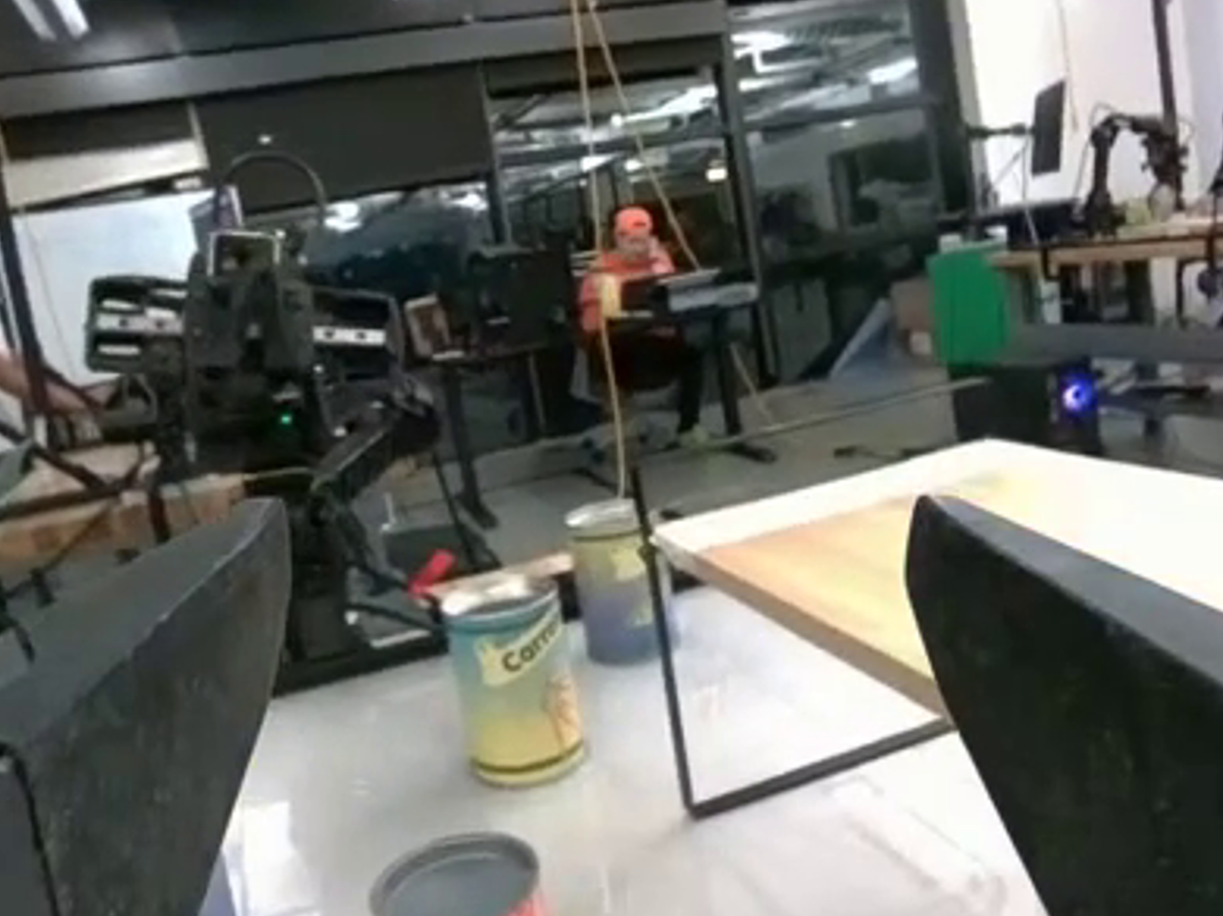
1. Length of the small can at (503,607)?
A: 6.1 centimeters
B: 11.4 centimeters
B
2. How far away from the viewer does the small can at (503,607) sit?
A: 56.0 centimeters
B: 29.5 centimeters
A
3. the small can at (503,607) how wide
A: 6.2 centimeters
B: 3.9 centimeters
A
